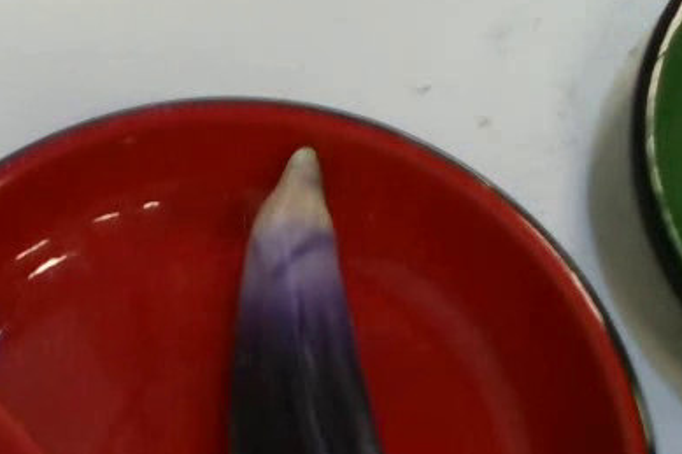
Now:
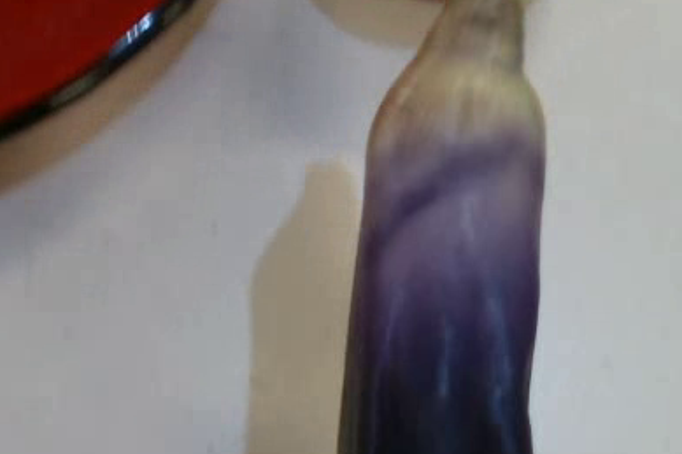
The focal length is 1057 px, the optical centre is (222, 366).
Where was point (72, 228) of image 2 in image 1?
out of view
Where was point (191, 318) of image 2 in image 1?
out of view
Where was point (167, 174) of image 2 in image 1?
out of view
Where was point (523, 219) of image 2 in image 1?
moved
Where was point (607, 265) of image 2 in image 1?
out of view
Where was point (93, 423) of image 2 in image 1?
out of view
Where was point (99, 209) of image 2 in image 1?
out of view
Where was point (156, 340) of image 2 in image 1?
out of view
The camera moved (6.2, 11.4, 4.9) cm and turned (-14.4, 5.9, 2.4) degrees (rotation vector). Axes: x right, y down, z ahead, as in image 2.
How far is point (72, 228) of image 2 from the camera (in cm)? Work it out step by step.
In image 1: out of view, so can't triangulate
Depth by eye: about 26.2 cm
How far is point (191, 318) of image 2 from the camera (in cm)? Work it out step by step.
In image 1: out of view, so can't triangulate
Depth by eye: about 25.9 cm
